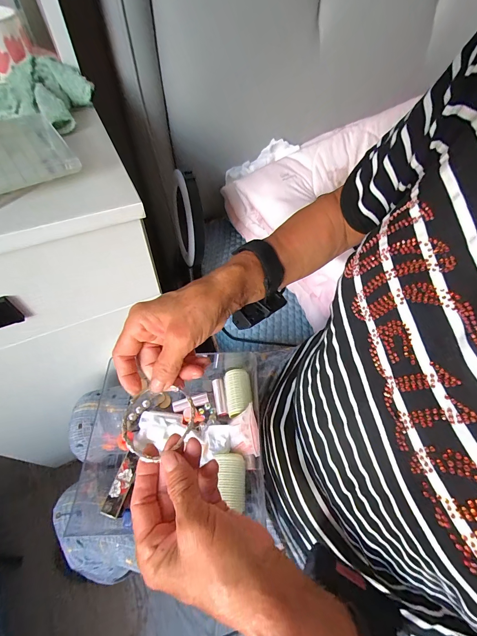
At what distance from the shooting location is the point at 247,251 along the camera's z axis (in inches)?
11.56

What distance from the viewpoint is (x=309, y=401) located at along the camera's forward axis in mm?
256

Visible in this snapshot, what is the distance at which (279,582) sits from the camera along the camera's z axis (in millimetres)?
187

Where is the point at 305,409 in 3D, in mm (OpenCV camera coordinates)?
(60, 82, 262)

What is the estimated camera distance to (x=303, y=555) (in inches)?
12.65

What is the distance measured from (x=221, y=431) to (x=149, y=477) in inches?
6.90

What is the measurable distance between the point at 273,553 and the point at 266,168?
594mm

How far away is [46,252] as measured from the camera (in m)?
0.278

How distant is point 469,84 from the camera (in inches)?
7.14

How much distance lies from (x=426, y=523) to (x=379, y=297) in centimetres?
11.1

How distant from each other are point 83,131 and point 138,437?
39.6cm

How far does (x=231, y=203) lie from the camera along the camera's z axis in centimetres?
62.5

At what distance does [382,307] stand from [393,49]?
2.580 ft

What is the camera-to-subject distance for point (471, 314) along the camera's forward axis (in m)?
0.140

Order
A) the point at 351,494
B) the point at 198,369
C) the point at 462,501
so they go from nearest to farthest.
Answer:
the point at 462,501, the point at 351,494, the point at 198,369

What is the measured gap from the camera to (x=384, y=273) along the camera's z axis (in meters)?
0.169

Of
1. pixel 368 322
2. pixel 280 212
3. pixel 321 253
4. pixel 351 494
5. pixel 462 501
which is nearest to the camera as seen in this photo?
pixel 462 501

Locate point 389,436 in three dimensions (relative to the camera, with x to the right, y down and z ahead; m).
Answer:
(0.080, 0.063, 0.155)

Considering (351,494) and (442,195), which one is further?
(351,494)

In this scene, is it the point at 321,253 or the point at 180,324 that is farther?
the point at 321,253

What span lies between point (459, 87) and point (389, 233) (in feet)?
0.368

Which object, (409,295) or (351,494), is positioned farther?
(351,494)

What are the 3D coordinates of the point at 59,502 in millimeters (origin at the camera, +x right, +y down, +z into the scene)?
(-243, 251, 392)
